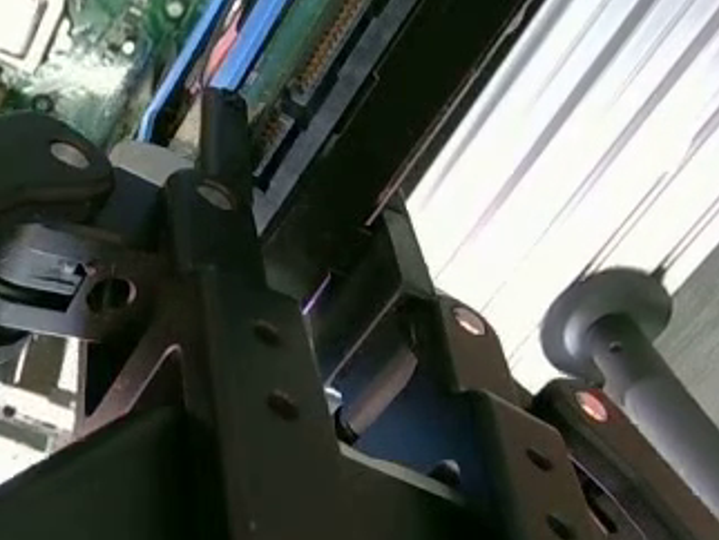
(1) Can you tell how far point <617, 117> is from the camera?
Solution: About 20.0 inches
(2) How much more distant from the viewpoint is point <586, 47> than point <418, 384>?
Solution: About 14.2 inches
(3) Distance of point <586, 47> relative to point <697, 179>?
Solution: About 4.4 inches
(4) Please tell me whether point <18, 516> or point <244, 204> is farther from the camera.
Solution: Point <244, 204>
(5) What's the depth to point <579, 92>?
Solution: About 19.5 inches
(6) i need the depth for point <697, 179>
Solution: About 21.1 inches
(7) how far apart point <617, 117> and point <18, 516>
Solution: About 19.0 inches
